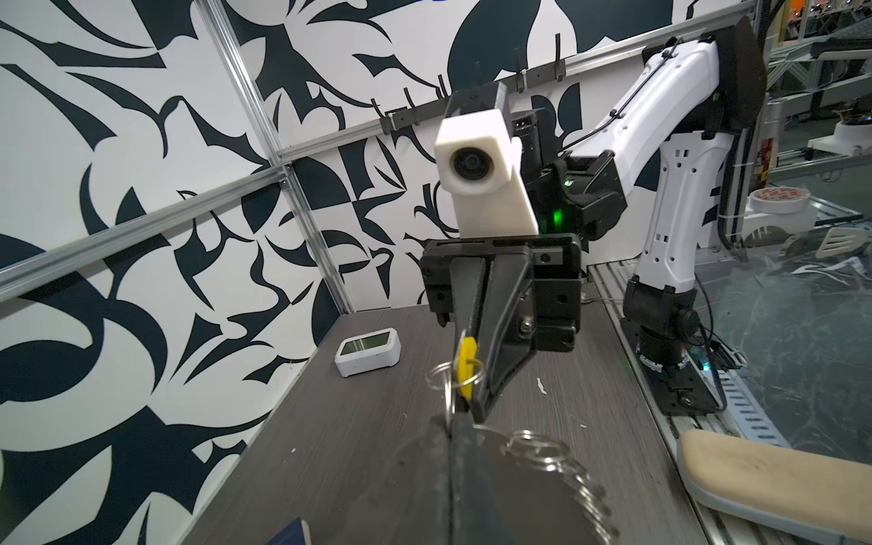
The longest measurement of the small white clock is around 146mm.
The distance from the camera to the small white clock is 662mm.
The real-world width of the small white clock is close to 79mm.
